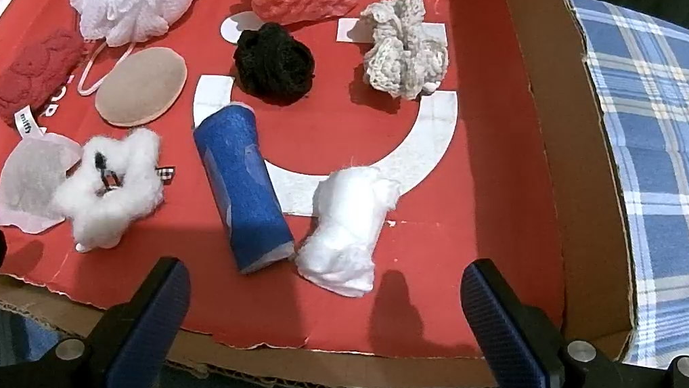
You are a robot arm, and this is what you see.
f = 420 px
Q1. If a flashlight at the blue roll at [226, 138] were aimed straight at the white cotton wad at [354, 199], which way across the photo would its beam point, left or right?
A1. right

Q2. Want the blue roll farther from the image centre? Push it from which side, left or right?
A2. right

